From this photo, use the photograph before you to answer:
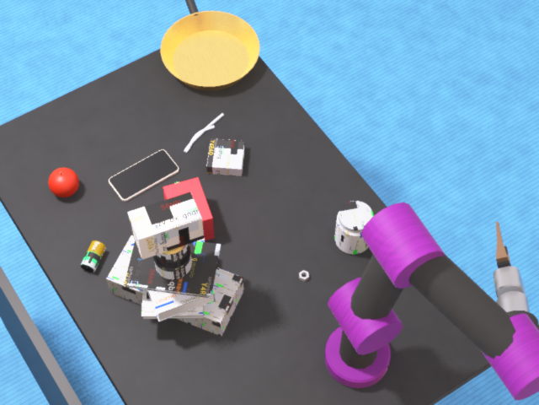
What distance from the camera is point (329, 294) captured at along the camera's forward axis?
7.058 feet

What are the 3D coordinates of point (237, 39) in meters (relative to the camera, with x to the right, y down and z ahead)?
(-0.078, -0.404, 2.525)

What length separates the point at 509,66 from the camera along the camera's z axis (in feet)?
11.912

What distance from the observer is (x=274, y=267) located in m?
2.185

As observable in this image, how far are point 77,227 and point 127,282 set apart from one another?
0.891 ft

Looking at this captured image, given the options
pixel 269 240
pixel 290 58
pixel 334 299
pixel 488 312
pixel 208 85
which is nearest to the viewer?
pixel 488 312

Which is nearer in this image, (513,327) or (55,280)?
(513,327)

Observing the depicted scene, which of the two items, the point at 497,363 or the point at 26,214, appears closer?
the point at 497,363

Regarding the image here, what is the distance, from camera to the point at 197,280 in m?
2.030

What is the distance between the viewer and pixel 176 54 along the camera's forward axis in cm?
249.8

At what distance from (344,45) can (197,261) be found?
1811mm

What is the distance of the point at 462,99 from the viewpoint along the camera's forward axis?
354.8cm

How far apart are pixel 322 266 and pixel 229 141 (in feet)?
1.217

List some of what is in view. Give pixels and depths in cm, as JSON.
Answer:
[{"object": "battery", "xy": [93, 256], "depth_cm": 216.0}]

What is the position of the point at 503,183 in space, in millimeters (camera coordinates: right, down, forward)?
(771, -63, 3361)

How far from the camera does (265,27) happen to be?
3.724 m

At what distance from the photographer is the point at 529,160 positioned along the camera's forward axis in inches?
134.29

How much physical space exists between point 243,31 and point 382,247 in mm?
980
